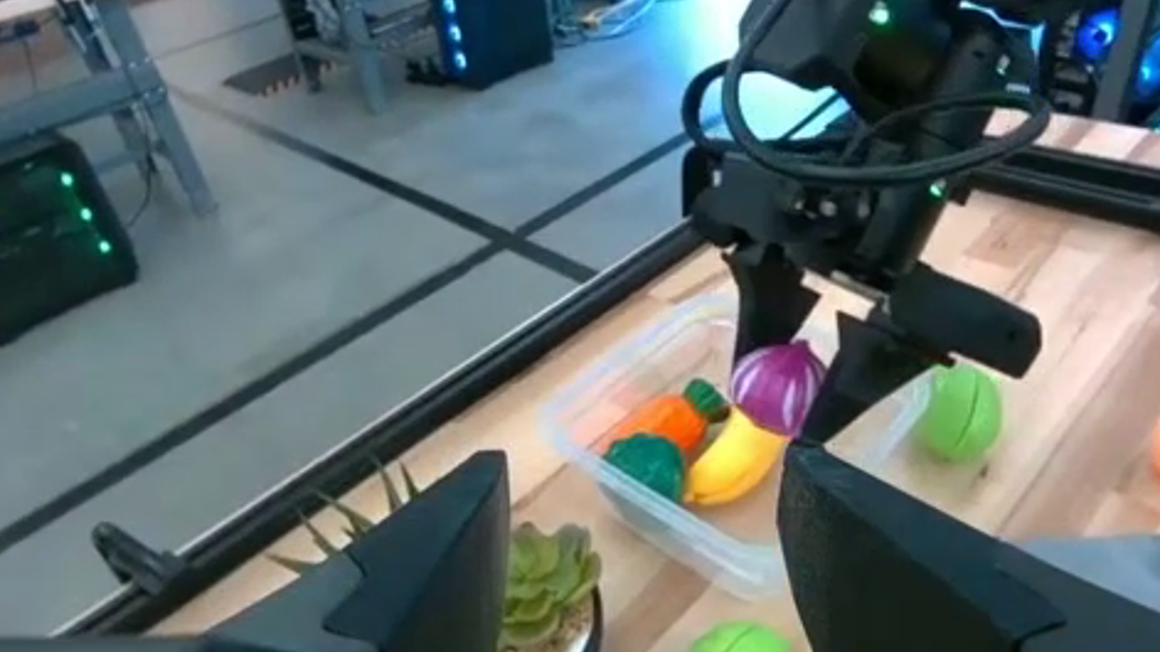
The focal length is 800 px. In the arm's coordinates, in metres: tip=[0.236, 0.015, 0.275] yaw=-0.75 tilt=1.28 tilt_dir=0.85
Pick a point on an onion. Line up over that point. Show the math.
Onion: at (777, 385)
Going straight down, the gripper lands: below the picture
Error right in the picture ≈ 0.079 m
Error up in the picture ≈ 0.224 m
Picture right, in the arm's axes = (cos(yaw), sin(yaw)) = (cos(-0.75), sin(-0.75)) = (0.732, -0.682)
Picture up, in the arm's axes = (-sin(yaw), cos(yaw)) = (0.682, 0.732)
Move = error right × picture right + error up × picture up = 0.079 × (0.732, -0.682) + 0.224 × (0.682, 0.732) = (0.211, 0.110) m
New position = tip + move = (0.236, 0.015) + (0.211, 0.110) = (0.447, 0.125) m
Distance to move = √(0.211² + 0.110²) = 0.238 m
Already lined up (within 0.02 m)? 0.238 ≥ 0.02, so no
